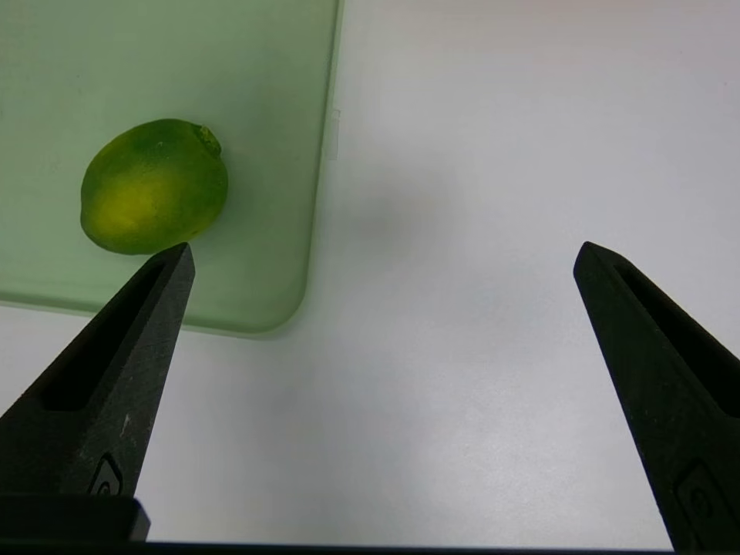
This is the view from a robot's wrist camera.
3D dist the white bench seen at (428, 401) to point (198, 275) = 15.8 cm
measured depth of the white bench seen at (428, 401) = 29.4 cm
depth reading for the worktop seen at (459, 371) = 29.3 cm
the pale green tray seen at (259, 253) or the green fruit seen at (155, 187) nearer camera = the green fruit
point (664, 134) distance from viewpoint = 29.2 cm
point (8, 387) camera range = 30.8 cm
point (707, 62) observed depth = 29.3 cm
